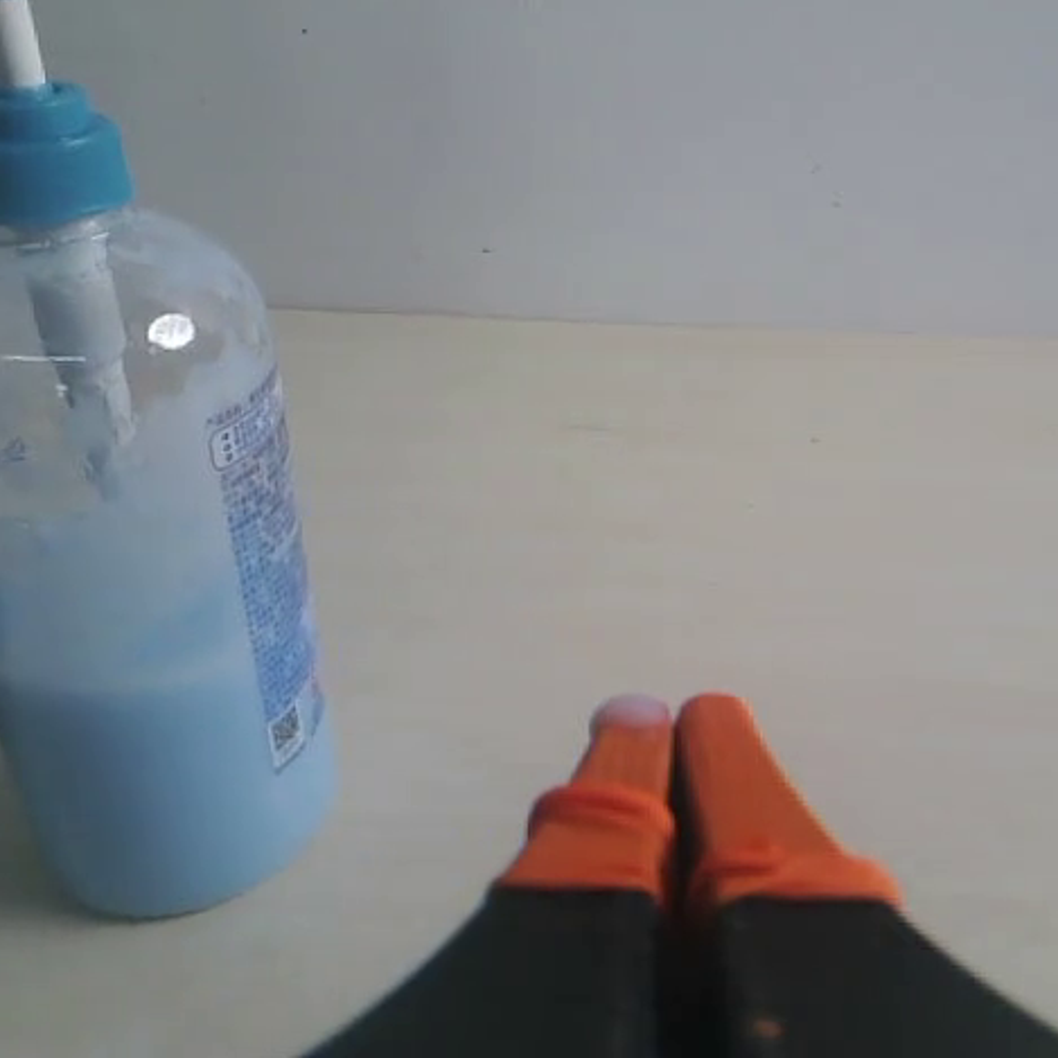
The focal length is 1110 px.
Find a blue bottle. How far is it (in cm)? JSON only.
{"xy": [125, 567], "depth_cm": 26.1}
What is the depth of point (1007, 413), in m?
0.613
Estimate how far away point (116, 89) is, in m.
0.646
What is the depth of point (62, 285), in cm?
24.7
